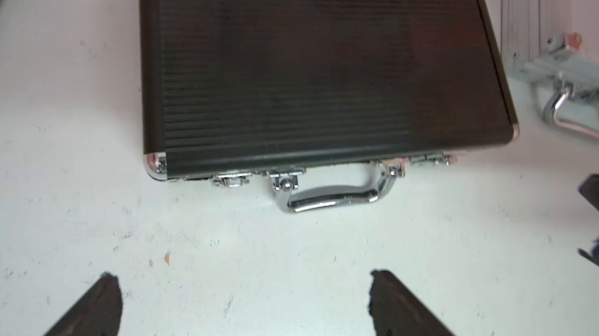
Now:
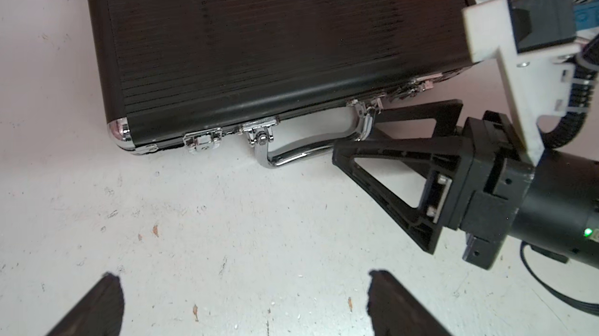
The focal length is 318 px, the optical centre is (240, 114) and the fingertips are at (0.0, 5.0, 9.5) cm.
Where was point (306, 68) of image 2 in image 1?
[342, 128]
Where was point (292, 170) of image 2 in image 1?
[308, 218]
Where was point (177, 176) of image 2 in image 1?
[195, 206]
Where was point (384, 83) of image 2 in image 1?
[412, 152]
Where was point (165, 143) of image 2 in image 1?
[194, 177]
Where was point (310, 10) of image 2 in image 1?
[352, 69]
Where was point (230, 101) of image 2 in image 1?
[267, 149]
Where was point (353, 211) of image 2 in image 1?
[359, 267]
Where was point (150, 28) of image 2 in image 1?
[198, 62]
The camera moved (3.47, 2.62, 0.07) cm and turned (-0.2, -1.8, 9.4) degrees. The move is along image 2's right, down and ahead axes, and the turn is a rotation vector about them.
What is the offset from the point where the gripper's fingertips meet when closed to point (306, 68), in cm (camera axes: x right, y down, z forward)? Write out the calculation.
Match in image 1: (342, 128)
Lens distortion: small
With the camera's turn undone = (342, 128) rotated by (0.2, 1.8, -9.4) degrees = (354, 109)
Parallax in x = 354 - 306 = 48 px
Pixels from centre = 354 - 240 = 114 px
Depth = (focal length * move right - pixels from centre * move ahead) / parallax = (318 * 3.47 - 114 * 0.07) / 48 = (1103.46 - 7.98) / 48 = 1095.48 / 48 = 22.8 cm
Right of the camera ≈ 4.7 cm
Down from the camera ≈ -3.1 cm
Offset = (right, down, depth) - fingertips = (4.7, -3.1, 22.8) - (0.0, 5.0, 9.5) = (4.7, -8.1, 13.3) cm
Between the fingers? no
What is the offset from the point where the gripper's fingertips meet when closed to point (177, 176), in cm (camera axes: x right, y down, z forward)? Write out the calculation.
Match in image 1: (195, 206)
Lens distortion: small
With the camera's turn undone = (195, 206) rotated by (0.2, 1.8, -9.4) degrees = (221, 210)
Parallax in x = 221 - 177 = 44 px
Pixels from centre = 221 - 240 = -19 px
Depth = (focal length * move right - pixels from centre * move ahead) / parallax = (318 * 3.47 - (-19) * 0.07) / 44 = (1103.46 - (-1.33)) / 44 = 1104.79 / 44 = 25.1 cm
Right of the camera ≈ -5.0 cm
Down from the camera ≈ 4.6 cm
Offset = (right, down, depth) - fingertips = (-5.0, 4.6, 25.1) - (0.0, 5.0, 9.5) = (-5.0, -0.4, 15.6) cm
Between the fingers? no
